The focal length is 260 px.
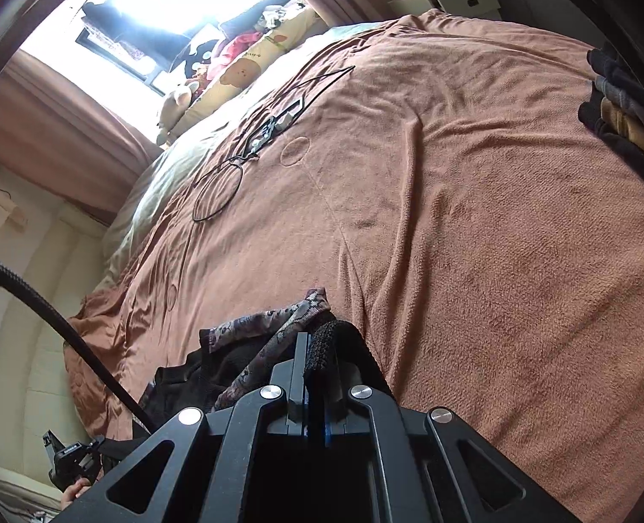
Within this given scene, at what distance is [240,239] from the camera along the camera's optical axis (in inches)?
15.46

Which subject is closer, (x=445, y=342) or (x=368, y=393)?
(x=368, y=393)

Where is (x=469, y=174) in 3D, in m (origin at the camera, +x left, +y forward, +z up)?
(-0.125, 0.193, 0.075)

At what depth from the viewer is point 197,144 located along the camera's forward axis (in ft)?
3.226

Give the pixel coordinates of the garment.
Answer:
[271, 327]

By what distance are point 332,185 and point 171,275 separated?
44.1 cm

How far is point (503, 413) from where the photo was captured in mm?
115

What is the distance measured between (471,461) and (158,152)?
65.94 inches

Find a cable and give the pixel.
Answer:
[217, 191]

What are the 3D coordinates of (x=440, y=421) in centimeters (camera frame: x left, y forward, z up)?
(-3.7, 6.5, -4.9)

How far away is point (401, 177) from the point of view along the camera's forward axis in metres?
0.237

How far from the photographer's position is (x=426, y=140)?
0.239 metres

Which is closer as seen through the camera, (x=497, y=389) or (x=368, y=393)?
(x=368, y=393)

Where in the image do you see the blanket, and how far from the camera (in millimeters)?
[466, 241], 179 millimeters

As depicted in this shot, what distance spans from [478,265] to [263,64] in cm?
147.5

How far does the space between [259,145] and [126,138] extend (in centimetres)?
119.4

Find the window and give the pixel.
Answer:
(156, 12)

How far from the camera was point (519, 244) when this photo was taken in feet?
0.498

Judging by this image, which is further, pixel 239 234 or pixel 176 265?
pixel 176 265

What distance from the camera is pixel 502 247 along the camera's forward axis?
0.524 feet

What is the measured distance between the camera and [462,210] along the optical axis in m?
0.188
